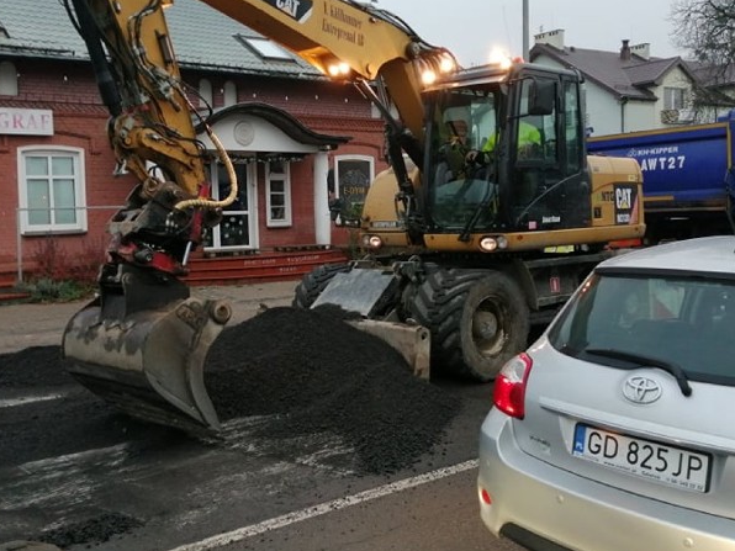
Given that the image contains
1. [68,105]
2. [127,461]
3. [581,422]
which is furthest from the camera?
[68,105]

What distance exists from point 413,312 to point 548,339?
389 centimetres

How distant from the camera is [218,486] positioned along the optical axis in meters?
5.15

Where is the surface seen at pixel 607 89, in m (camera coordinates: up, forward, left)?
(10.50, 46.57, -13.47)

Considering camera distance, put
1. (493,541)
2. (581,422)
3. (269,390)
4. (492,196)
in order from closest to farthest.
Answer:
1. (581,422)
2. (493,541)
3. (269,390)
4. (492,196)

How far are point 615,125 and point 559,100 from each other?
133 ft

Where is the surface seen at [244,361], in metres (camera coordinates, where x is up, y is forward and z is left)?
(-0.78, 7.31, 1.11)

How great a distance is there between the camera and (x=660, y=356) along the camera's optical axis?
344 centimetres

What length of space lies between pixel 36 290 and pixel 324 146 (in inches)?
284

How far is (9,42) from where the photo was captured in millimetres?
14890

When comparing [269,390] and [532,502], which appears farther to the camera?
[269,390]

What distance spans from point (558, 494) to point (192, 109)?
438cm

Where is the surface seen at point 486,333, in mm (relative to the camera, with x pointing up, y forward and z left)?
(-572, 8192, -1174)

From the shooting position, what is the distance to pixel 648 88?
47388 millimetres

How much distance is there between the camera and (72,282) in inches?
575

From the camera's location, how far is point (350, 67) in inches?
308

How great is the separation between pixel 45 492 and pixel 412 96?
550cm

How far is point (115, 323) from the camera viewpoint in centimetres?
585

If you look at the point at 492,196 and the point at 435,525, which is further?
the point at 492,196

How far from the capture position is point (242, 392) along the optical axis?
22.4 ft

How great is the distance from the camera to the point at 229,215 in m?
18.5

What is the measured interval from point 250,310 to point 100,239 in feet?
15.3

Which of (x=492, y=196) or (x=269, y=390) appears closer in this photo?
(x=269, y=390)
